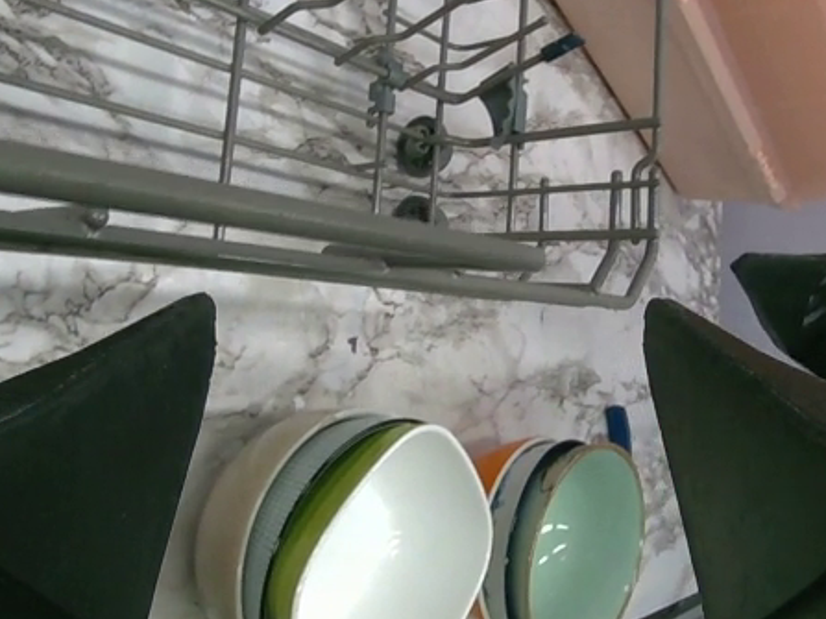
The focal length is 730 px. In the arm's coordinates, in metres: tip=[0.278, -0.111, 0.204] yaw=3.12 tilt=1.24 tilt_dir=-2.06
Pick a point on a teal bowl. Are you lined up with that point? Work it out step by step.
Teal bowl: pixel (575, 546)
Going straight down, the gripper lands at: (27, 316)
Offset right in the image ≈ 0.296 m
Offset up in the image ≈ -0.140 m
Image right, in the arm's axes = (cos(yaw), sin(yaw)) = (cos(3.12), sin(3.12)) = (-1.000, 0.022)
Image up, in the arm's axes = (-sin(yaw), cos(yaw)) = (-0.022, -1.000)
Move = offset right × image right + offset up × image up = 0.296 × (-1.000, 0.022) + (-0.140) × (-0.022, -1.000) = (-0.293, 0.147) m
Target = tip + move = (0.278, -0.111) + (-0.293, 0.147) = (-0.015, 0.036) m
Distance to move = √((-0.293)² + 0.147²) = 0.328 m
Lined up (within 0.02 m)? 0.328 ≥ 0.02, so no
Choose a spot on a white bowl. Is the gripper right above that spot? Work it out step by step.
White bowl: pixel (390, 581)
Going straight down, the gripper lands at: (27, 316)
Offset right in the image ≈ 0.130 m
Offset up in the image ≈ -0.114 m
Image right, in the arm's axes = (cos(yaw), sin(yaw)) = (cos(3.12), sin(3.12)) = (-1.000, 0.022)
Image up, in the arm's axes = (-sin(yaw), cos(yaw)) = (-0.022, -1.000)
Move = offset right × image right + offset up × image up = 0.130 × (-1.000, 0.022) + (-0.114) × (-0.022, -1.000) = (-0.127, 0.117) m
Target = tip + move = (0.278, -0.111) + (-0.127, 0.117) = (0.151, 0.006) m
Distance to move = √((-0.127)² + 0.117²) = 0.173 m
Lined up (within 0.02 m)? 0.173 ≥ 0.02, so no
